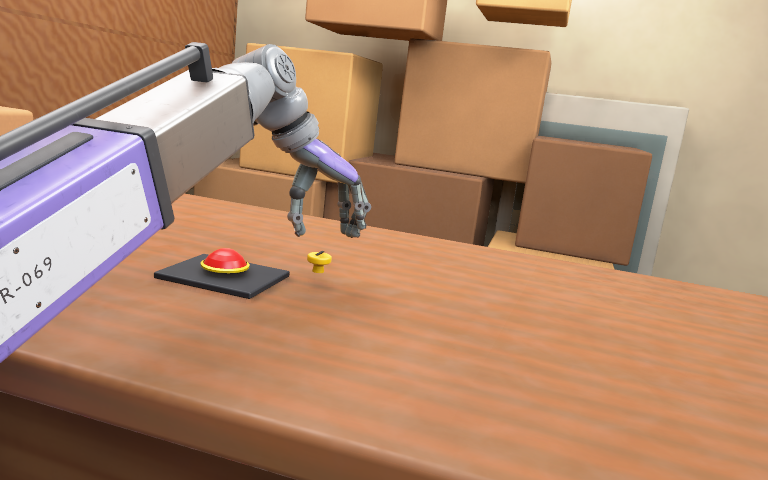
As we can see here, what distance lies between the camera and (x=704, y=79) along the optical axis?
2762 mm

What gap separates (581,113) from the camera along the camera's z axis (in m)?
2.73

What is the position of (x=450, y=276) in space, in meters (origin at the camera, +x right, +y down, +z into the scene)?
(0.113, 0.062, 1.007)

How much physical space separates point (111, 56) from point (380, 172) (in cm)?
114.1

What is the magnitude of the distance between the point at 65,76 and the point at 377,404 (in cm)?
169.0

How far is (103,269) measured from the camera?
18.85 inches

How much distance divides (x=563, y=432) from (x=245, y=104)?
470 mm

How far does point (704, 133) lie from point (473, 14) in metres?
1.25

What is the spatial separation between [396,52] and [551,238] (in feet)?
4.48

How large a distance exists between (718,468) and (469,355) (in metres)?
0.27

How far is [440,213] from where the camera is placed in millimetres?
2571

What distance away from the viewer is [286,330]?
0.70m

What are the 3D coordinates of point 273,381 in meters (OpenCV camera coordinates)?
(-0.107, 0.137, 0.575)

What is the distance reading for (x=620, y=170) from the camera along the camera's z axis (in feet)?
7.53

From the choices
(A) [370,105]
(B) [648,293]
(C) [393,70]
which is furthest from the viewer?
(C) [393,70]

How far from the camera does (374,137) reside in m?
2.96

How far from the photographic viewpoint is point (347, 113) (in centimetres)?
252.6

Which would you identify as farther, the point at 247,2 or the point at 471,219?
the point at 247,2

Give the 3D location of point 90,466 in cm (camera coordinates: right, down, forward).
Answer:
(-32.8, 25.3, 66.4)

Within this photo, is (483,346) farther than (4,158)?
Yes

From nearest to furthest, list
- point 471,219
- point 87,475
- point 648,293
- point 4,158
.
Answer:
point 4,158 → point 87,475 → point 648,293 → point 471,219

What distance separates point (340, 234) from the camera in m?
1.22
